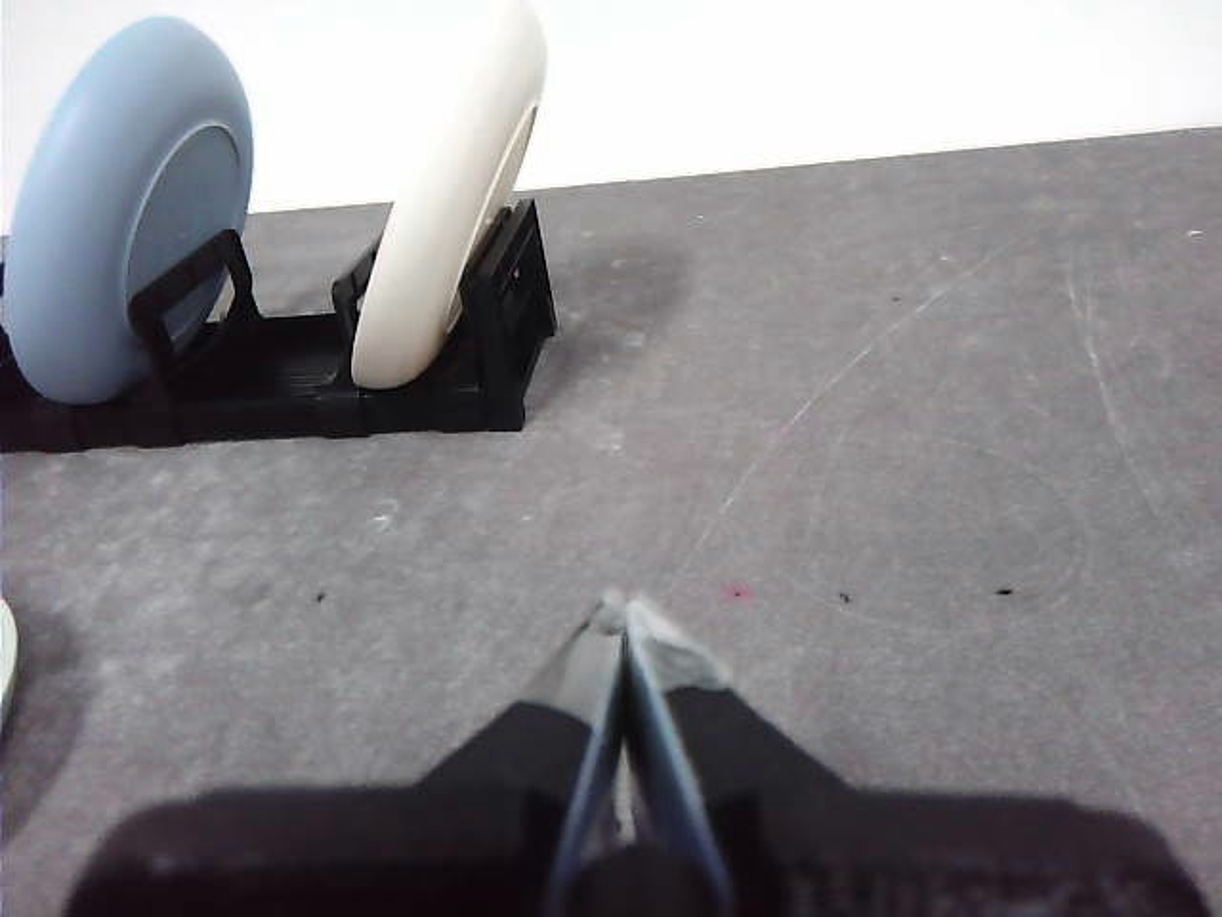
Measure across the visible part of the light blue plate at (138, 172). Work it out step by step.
Real span ≈ 17.8 cm
Edge pixels: (19, 366), (223, 54)
Span in pixels = √((223 − 19)² + (366 − 54)²) = 373 px
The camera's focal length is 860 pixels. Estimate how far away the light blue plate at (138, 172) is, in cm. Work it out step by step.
Distance from the camera = focal length × real span ÷ span in pixels = 860 × 17.8 ÷ 373 = 41.0 cm
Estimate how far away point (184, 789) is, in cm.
26.3
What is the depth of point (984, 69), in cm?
70.5
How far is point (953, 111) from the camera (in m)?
0.723
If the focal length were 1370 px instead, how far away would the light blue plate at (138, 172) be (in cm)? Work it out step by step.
Distance from the camera = focal length × real span ÷ span in pixels = 1370 × 17.8 ÷ 373 = 65.4 cm
